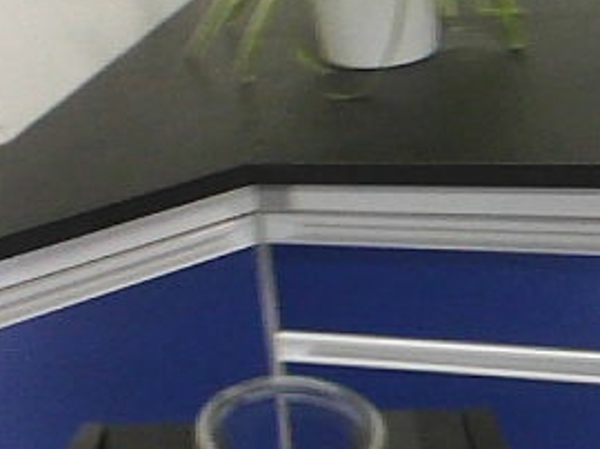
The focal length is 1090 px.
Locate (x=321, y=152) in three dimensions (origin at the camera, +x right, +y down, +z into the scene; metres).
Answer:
(0.021, -0.070, 1.059)

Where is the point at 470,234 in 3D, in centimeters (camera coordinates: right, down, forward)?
(16.5, 1.0, 106.1)

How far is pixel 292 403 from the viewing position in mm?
109

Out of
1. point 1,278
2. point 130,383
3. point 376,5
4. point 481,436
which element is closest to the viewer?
point 481,436

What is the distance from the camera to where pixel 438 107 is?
1.140 metres

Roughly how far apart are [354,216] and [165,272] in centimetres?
19.4

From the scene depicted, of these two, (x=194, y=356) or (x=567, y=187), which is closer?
(x=567, y=187)

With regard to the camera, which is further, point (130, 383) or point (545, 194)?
point (130, 383)

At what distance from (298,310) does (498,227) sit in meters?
0.233

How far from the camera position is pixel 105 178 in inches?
41.17

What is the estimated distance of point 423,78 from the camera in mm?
1229

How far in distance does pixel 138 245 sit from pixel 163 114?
0.220 metres

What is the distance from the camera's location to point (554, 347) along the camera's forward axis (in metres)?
1.094

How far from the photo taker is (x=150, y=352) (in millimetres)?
1092

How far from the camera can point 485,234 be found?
105.7cm

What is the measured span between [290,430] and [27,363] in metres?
0.961

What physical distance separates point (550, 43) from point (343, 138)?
0.365 meters

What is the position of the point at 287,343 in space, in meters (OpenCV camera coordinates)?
(-0.013, 0.128, 1.171)

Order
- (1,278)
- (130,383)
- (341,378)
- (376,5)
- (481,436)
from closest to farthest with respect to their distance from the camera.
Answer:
(481,436)
(1,278)
(130,383)
(341,378)
(376,5)

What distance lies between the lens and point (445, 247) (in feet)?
3.523

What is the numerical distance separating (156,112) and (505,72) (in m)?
0.391

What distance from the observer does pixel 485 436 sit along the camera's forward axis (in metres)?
0.105

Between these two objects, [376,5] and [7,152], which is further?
[376,5]
